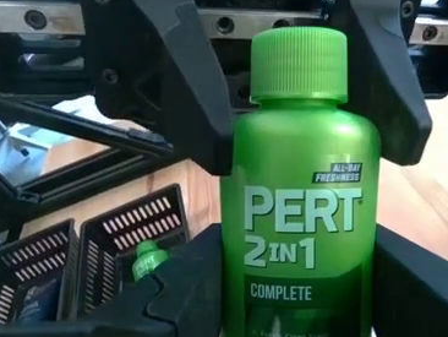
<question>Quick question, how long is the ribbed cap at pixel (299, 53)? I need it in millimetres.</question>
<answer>~21 mm</answer>
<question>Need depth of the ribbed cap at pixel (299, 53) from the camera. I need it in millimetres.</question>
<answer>~84 mm</answer>
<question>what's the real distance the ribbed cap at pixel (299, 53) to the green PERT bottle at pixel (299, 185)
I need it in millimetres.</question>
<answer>~28 mm</answer>
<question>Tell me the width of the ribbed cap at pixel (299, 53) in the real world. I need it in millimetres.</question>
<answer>~15 mm</answer>
